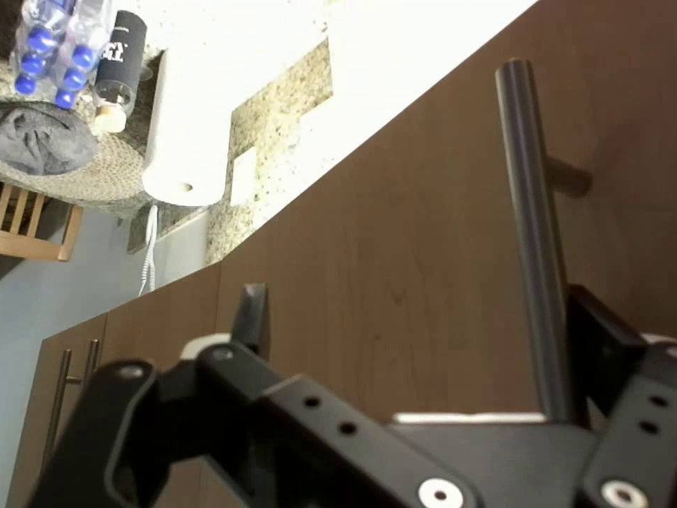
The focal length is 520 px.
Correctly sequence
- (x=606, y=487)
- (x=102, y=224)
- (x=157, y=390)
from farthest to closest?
(x=102, y=224) → (x=157, y=390) → (x=606, y=487)

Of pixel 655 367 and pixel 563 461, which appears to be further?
pixel 655 367

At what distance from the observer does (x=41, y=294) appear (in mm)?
2096

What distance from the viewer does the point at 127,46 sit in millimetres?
922

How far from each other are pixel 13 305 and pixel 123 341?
220.0 cm

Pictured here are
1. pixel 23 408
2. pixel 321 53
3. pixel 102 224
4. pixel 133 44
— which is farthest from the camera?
pixel 23 408

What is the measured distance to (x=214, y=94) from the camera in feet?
3.37

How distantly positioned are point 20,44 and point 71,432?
0.94 metres

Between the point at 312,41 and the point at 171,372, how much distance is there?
101.6cm

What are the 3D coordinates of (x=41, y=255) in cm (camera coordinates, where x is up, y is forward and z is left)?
(-0.3, 157.5, 92.9)

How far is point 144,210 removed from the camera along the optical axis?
1457 mm

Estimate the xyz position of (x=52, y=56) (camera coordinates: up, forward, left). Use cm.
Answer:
(32.1, 81.9, 46.4)

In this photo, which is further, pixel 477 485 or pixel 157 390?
pixel 157 390

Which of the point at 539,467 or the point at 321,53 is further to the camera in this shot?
the point at 321,53

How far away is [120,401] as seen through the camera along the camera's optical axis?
9.6 centimetres

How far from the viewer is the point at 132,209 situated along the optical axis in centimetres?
147.8

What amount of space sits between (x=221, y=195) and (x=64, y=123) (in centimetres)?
34.0

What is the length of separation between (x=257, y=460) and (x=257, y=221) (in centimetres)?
94.8

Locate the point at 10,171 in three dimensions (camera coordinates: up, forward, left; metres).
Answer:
(0.201, 1.231, 0.804)

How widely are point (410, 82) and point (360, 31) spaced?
161 mm

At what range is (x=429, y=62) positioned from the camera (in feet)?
2.40

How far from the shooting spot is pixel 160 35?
100.7 cm

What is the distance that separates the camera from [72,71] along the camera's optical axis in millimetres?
847
